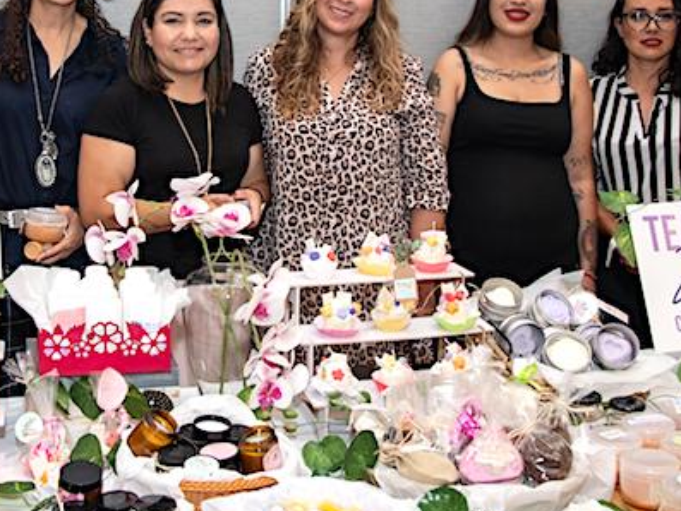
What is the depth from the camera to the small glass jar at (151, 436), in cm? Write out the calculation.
Edge pixels: (132, 453), (172, 416)
Physical size parallel to the image plane ≈ 9.3 cm
Size in the image = √((172 - 132)² + (453 - 416)²) = 54 px
Focal length ≈ 1040 px
Depth = focal length · physical size / size in the image = 1040 · 9.3 / 54 = 179.1 cm
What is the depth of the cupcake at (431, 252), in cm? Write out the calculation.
Edge pixels: (431, 229), (431, 274)
Physical size parallel to the image plane ≈ 9.5 cm
Size in the image = 274 - 229 = 45 px
Depth = focal length · physical size / size in the image = 1040 · 9.5 / 45 = 219.6 cm
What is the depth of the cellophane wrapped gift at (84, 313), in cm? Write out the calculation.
Edge pixels: (6, 292), (186, 290)
Physical size parallel to the image plane ≈ 32.9 cm
Size in the image = √((186 - 6)² + (292 - 290)²) = 180 px
Depth = focal length · physical size / size in the image = 1040 · 32.9 / 180 = 190.1 cm
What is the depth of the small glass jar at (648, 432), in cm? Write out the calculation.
Edge pixels: (622, 425), (674, 429)
Physical size parallel to the image plane ≈ 9.2 cm
Size in the image = √((674 - 622)² + (429 - 425)²) = 52 px
Depth = focal length · physical size / size in the image = 1040 · 9.2 / 52 = 184.0 cm
